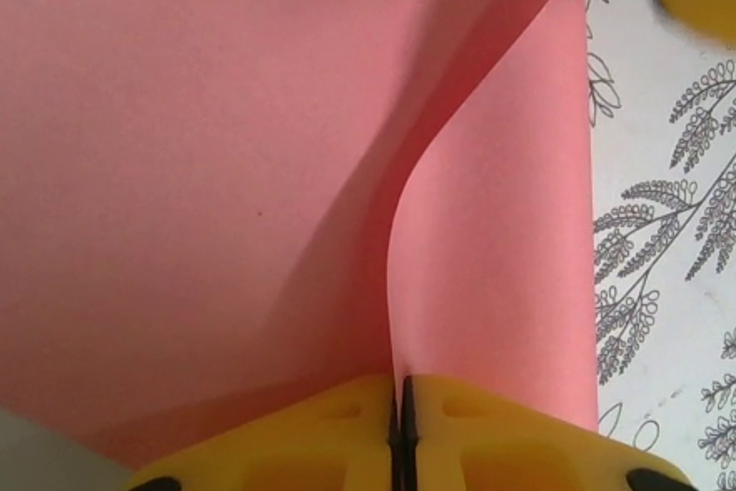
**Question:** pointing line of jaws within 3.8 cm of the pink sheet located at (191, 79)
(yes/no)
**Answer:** no

